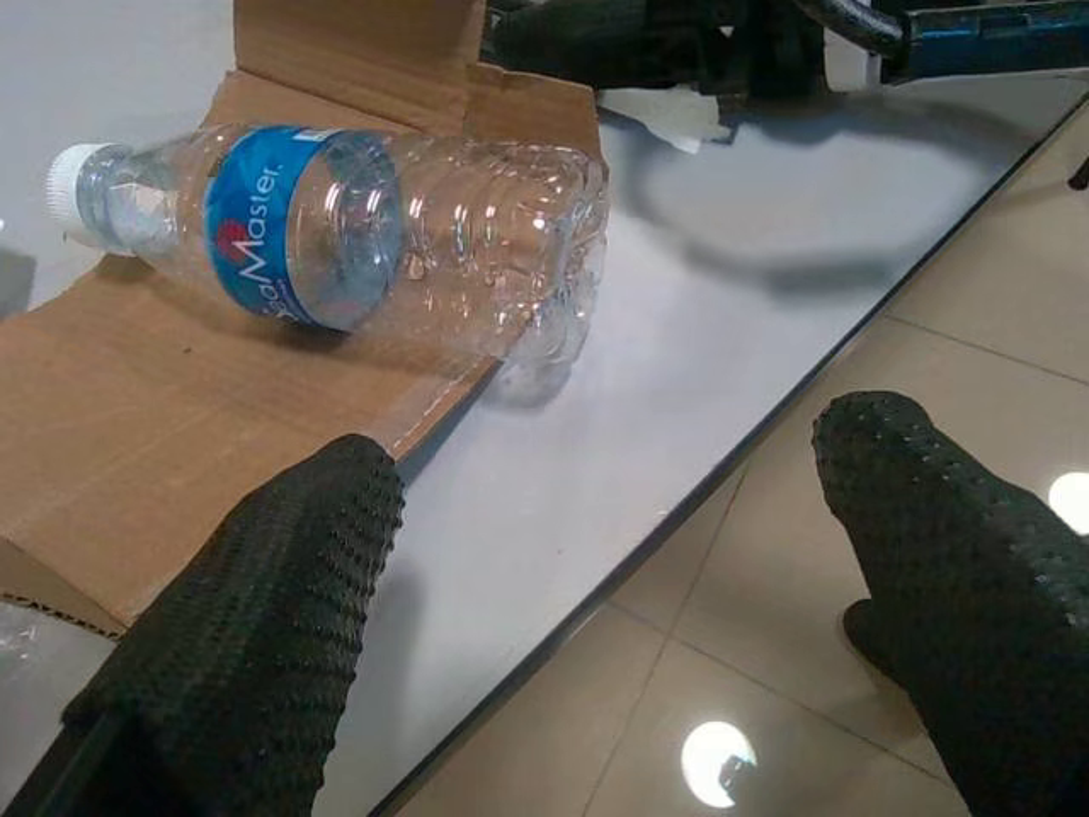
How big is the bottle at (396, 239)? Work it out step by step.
True size: about 15.7 cm
Endpoints: (48, 205), (600, 260)
Size in pixels = sqrt((600 - 48)^2 + (260 - 205)^2) = 555 px
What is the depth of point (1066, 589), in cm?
6.0
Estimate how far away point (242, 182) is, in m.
0.17
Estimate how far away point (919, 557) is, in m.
0.08
